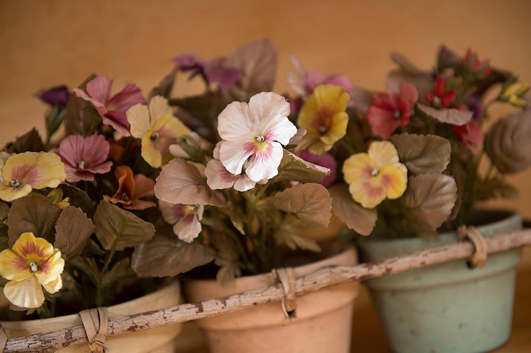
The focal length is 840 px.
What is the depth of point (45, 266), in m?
0.420
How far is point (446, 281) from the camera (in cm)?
51.2
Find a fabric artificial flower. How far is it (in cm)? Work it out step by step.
Position in the image: (255, 135)
Opposite edges: (240, 173), (271, 92)
Span in the image = sqrt((271 - 240)^2 + (173 - 92)^2) = 87 px
Physical span ≈ 4.5 cm
Distance from the camera = focal length * physical span / span in the image = 840 * 4.5 / 87 = 43.4 cm
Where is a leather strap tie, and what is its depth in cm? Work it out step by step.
Position in the image: (288, 290)
Opposite edges: (284, 267), (291, 318)
Span in the image = sqrt((291 - 284)^2 + (318 - 267)^2) = 51 px
Physical span ≈ 2.9 cm
Distance from the camera = focal length * physical span / span in the image = 840 * 2.9 / 51 = 47.8 cm
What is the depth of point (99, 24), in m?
0.646
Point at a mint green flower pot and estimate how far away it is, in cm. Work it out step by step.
Position in the image: (446, 295)
Opposite edges: (378, 309), (513, 279)
Span in the image = sqrt((513 - 378)^2 + (309 - 279)^2) = 138 px
Physical span ≈ 8.6 cm
Distance from the camera = focal length * physical span / span in the image = 840 * 8.6 / 138 = 52.3 cm
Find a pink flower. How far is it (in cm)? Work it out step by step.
Position in the image: (111, 103)
Opposite edges: (86, 85), (128, 123)
Span in the image = sqrt((128 - 86)^2 + (123 - 85)^2) = 57 px
Physical span ≈ 3.2 cm
Distance from the camera = focal length * physical span / span in the image = 840 * 3.2 / 57 = 47.2 cm
